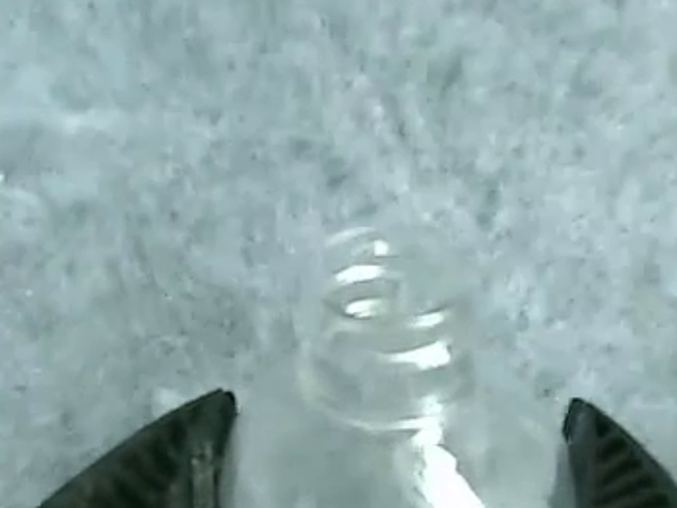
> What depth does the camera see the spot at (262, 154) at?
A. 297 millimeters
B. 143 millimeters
B.
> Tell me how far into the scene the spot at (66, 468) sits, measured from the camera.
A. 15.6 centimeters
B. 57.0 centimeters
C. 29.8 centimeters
A.
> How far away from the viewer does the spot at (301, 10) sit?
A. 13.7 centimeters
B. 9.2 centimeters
A.
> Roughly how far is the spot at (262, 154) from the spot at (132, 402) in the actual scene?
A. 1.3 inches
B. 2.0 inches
B.
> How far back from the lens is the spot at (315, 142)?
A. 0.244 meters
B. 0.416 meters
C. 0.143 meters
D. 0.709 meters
C.
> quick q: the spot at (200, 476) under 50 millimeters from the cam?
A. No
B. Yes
A.
